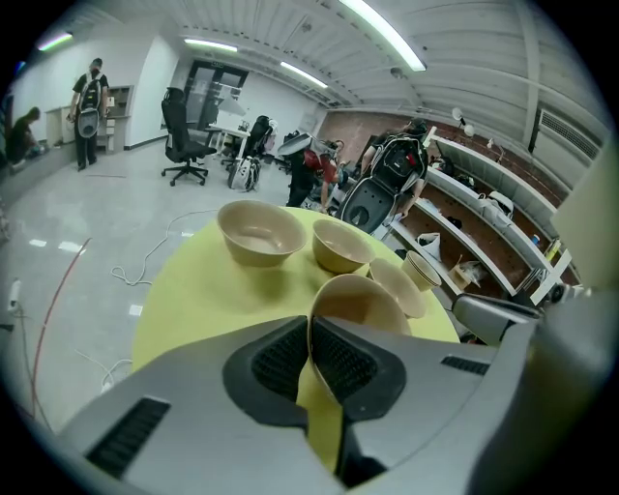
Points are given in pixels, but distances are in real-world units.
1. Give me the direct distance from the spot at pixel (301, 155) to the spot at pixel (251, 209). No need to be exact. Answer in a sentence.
My estimate is 1842 mm.
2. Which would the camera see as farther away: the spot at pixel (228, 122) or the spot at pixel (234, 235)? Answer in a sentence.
The spot at pixel (228, 122), it's more distant.
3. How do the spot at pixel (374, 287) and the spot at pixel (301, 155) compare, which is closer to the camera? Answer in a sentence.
That would be the spot at pixel (374, 287).
